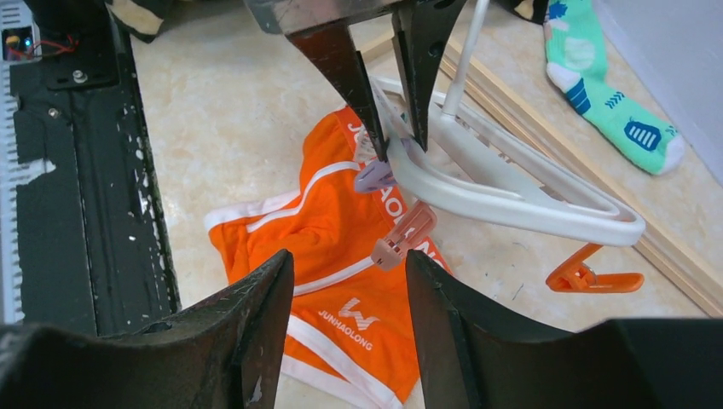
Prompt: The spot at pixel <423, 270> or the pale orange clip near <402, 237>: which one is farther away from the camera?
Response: The pale orange clip near <402, 237>

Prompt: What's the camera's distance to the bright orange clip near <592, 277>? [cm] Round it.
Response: Around 21 cm

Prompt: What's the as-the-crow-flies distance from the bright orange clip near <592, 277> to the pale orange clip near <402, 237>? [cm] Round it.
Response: Around 12 cm

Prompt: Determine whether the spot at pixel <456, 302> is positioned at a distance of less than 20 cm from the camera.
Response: Yes

